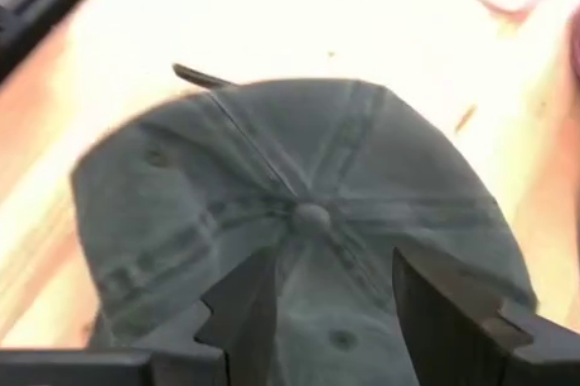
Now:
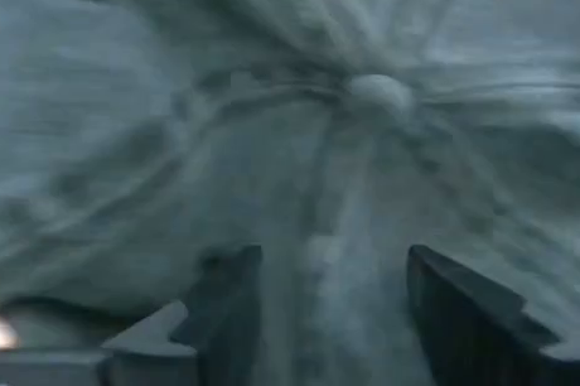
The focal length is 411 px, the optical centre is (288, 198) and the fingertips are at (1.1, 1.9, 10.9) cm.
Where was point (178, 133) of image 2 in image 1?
[203, 232]
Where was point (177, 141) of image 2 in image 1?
[203, 237]
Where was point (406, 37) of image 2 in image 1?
[327, 185]
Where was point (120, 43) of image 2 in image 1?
[175, 189]
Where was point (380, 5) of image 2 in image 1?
[311, 169]
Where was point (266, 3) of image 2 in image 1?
[250, 168]
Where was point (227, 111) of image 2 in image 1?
[224, 225]
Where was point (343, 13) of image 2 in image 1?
[292, 173]
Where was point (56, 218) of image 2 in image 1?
[140, 278]
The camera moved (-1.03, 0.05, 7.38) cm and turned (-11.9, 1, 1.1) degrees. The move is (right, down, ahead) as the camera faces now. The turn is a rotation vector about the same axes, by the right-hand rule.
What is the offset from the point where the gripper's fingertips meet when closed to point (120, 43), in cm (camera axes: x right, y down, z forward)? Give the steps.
Same point in image 1: (175, 189)
Lens distortion: small
With the camera's turn undone = (175, 189) rotated by (11.9, -1, -1.1) degrees = (163, 104)
Disparity in y = 104 - 43 = 61 px
Pixels from centre = 104 - 198 = -94 px
Depth = (focal length * move down - pixels from centre * move ahead) / disparity = (411 * 0.05 - (-94) * 7.38) / 61 = (20.55 - (-693.72)) / 61 = 714.27 / 61 = 11.7 cm
Right of the camera = (x - centre x) * depth / focal length = (120 - 288) * 11.7 / 411 = -4.8 cm
Down from the camera = (y - centre y) * depth / focal length = (43 - 198) * 11.7 / 411 = -4.4 cm
From the fingertips = (right, down, depth) - fingertips = (-4.8, -4.4, 11.7) - (1.1, 1.9, 10.9) = (-5.9, -6.3, 0.8) cm
Between the fingers? no
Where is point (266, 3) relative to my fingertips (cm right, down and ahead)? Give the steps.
Same point in image 1: (250, 168)
Lens distortion: small
With the camera's turn undone = (250, 168) rotated by (11.9, -1, -1.1) degrees = (240, 80)
Disparity in y = 80 - 3 = 77 px
Pixels from centre = 80 - 198 = -118 px
Depth = (focal length * move down - pixels from centre * move ahead) / disparity = (411 * 0.05 - (-118) * 7.38) / 77 = (20.55 - (-870.84)) / 77 = 891.39 / 77 = 11.6 cm
Right of the camera = (x - centre x) * depth / focal length = (266 - 288) * 11.6 / 411 = -0.6 cm
Down from the camera = (y - centre y) * depth / focal length = (3 - 198) * 11.6 / 411 = -5.5 cm
From the fingertips = (right, down, depth) - fingertips = (-0.6, -5.5, 11.6) - (1.1, 1.9, 10.9) = (-1.7, -7.4, 0.7) cm
Between the fingers? no
